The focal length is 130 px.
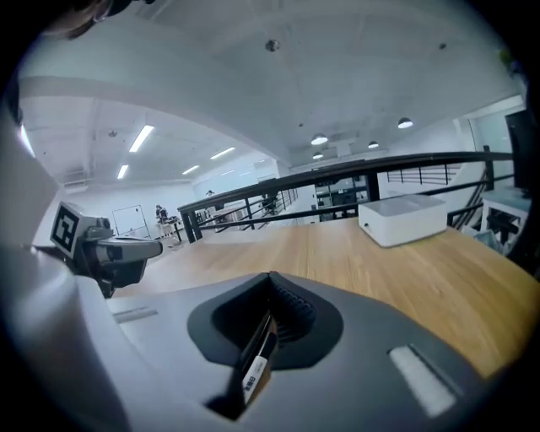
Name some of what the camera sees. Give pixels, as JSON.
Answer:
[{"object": "white label", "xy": [253, 371]}]

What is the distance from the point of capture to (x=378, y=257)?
0.809ft

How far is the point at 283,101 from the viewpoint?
292.6 centimetres

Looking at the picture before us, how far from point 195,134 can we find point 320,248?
16.066ft

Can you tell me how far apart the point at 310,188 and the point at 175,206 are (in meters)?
7.058

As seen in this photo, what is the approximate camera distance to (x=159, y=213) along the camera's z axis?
14.158 feet

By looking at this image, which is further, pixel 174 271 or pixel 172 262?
pixel 172 262

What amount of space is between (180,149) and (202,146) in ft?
2.942

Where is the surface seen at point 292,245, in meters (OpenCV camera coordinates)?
(0.078, 0.126, 0.442)

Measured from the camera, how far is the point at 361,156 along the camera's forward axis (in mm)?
5384

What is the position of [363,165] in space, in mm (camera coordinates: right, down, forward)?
(495, -239, 575)

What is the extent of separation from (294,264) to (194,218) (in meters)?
1.111

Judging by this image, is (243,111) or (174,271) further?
(243,111)

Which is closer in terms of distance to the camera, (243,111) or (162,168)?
(243,111)

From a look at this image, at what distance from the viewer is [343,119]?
4.022 meters

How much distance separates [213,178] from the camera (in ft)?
18.815

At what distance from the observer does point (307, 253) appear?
36.5 cm

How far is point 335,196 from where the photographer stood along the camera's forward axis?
21.719 feet
